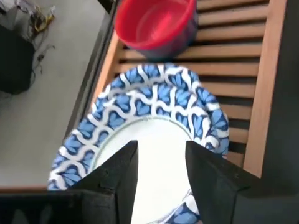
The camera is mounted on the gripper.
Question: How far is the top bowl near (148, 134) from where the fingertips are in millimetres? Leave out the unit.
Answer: 145

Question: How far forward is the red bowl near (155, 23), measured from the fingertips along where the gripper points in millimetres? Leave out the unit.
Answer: 248

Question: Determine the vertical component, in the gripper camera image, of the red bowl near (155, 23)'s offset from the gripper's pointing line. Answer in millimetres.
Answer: up by 82

